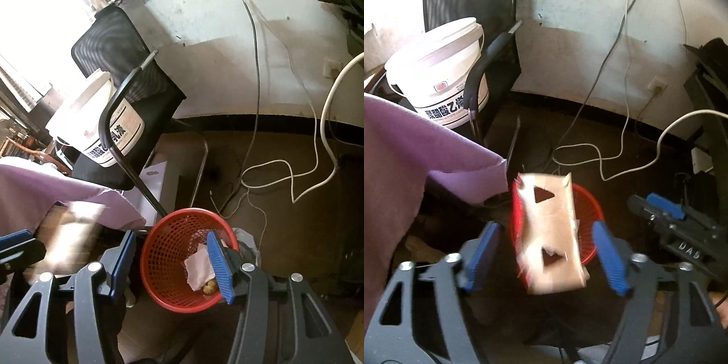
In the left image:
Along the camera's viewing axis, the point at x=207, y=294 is 333 mm out.
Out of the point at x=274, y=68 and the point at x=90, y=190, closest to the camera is the point at x=90, y=190.
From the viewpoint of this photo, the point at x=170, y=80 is 622 mm away.
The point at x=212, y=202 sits 807 mm from the camera.
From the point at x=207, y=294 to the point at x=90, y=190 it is 333 mm.
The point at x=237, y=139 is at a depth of 920 mm.
